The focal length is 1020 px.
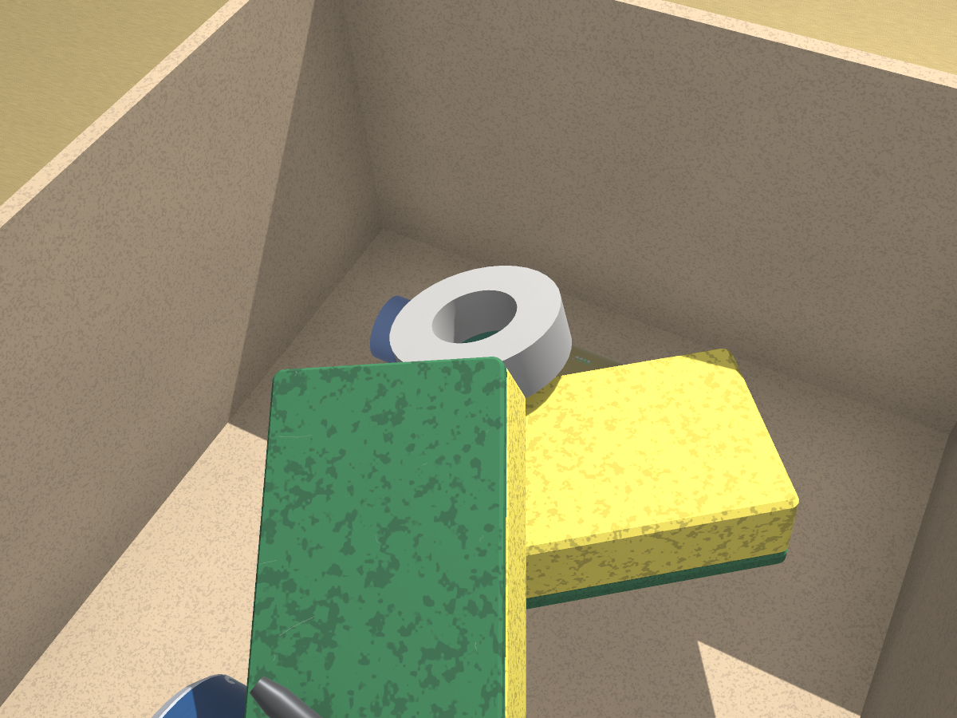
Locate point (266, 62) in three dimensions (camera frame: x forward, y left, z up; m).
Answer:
(0.394, 0.082, 0.114)

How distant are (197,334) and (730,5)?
1.677m

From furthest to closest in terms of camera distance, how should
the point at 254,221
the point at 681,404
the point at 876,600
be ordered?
the point at 254,221 → the point at 876,600 → the point at 681,404

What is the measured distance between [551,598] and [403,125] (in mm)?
230

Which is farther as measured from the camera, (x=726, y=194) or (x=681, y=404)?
(x=726, y=194)

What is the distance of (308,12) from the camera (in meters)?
0.406

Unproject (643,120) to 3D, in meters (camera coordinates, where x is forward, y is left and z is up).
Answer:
(0.394, -0.064, 0.092)

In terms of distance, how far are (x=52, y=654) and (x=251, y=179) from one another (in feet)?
0.666

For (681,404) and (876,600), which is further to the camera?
(876,600)

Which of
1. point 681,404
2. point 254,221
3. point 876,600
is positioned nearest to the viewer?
point 681,404

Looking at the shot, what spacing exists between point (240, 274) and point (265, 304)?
1.13 inches

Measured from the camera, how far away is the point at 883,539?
0.412 metres

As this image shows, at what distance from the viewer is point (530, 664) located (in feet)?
1.274

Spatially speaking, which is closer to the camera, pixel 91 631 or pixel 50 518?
pixel 50 518

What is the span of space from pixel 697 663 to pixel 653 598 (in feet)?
0.097

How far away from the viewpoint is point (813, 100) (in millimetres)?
351

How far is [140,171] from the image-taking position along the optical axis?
35.2 centimetres

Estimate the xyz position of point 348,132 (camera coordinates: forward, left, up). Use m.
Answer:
(0.466, 0.059, 0.103)

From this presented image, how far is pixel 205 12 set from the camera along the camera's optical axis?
76.05 inches

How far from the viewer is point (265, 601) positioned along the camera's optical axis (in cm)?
29.3

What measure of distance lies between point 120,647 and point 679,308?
276 mm

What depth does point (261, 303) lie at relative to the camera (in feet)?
1.485

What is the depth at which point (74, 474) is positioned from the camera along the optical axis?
0.379m
